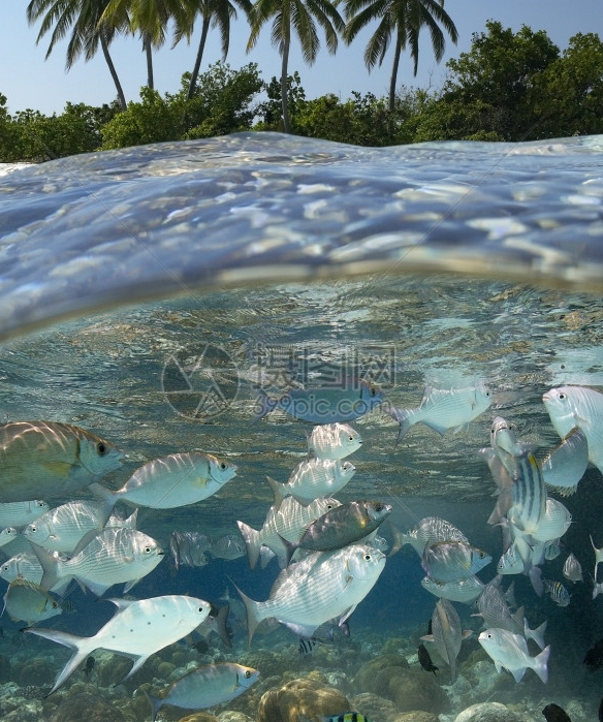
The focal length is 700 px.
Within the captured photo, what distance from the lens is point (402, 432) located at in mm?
6374

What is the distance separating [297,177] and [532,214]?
2187 millimetres

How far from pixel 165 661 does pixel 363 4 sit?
136ft

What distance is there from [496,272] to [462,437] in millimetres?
13683

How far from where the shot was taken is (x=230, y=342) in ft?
31.9

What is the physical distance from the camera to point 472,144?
986 cm

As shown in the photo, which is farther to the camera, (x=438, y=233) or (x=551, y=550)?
(x=551, y=550)

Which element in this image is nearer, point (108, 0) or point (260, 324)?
point (260, 324)

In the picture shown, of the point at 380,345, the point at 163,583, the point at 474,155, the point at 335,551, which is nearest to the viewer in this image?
the point at 335,551

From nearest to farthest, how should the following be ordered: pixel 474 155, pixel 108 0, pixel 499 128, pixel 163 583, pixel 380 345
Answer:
pixel 474 155 < pixel 380 345 < pixel 499 128 < pixel 108 0 < pixel 163 583

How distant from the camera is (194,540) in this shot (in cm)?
984

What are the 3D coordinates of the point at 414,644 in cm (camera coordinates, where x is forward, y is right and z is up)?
(2363, 382, -957)

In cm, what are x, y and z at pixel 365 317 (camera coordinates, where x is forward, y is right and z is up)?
(878, 78, 53)

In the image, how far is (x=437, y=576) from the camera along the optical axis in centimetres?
748

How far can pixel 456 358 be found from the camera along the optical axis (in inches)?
456

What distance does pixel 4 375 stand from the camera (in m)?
10.5

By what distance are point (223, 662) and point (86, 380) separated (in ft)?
21.4

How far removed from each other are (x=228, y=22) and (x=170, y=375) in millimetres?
40727

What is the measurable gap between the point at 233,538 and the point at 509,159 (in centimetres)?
795

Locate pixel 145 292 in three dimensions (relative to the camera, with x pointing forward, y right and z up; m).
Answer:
(6.53, -1.46, 0.63)

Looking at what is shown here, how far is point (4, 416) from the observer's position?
14.8 metres

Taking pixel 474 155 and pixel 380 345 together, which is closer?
pixel 474 155

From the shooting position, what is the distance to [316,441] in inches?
246
